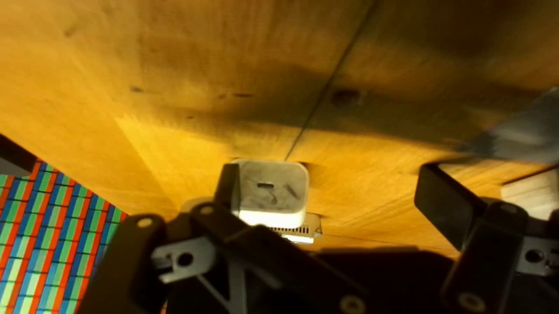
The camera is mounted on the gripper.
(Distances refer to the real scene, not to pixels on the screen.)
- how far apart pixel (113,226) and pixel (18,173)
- About 0.534 m
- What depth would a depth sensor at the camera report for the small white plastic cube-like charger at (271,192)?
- About 0.158 m
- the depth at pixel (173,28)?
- About 0.078 m
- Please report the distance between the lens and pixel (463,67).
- About 0.081 m
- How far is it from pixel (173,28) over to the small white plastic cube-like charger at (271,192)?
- About 0.096 m
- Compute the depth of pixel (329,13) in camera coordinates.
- About 0.069 m
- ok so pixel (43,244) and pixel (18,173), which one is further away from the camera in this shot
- Pixel (43,244)
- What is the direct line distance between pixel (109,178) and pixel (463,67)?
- About 0.228 m
